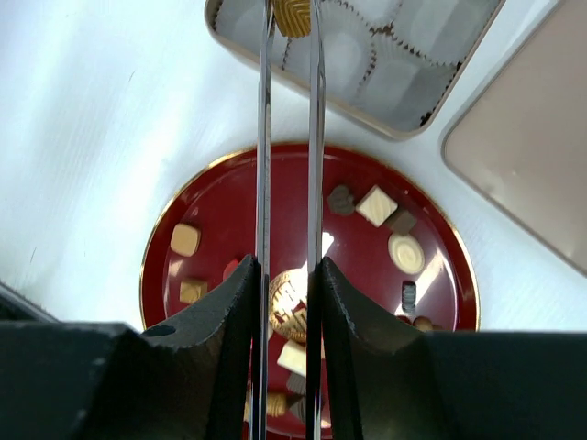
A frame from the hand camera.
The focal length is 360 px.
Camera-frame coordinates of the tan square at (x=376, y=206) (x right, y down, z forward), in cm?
(6.7, -1.1, 29.6)

